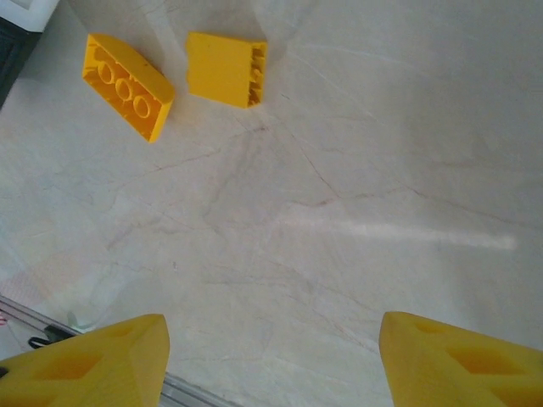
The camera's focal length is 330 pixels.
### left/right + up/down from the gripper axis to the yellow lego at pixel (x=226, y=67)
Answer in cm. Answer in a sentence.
The sideways and vertical offset from the gripper's axis to the yellow lego at pixel (x=226, y=67) is 2.2 cm to the left and 6.1 cm up.

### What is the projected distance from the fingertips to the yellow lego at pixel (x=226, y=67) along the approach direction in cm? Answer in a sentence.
Along the tool axis, the yellow lego at pixel (x=226, y=67) sits beyond the tool tip by 11.0 cm.

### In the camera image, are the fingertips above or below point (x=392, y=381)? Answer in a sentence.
In the camera image, the fingertips are above point (x=392, y=381).

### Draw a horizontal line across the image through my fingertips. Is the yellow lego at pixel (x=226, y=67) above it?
Yes.

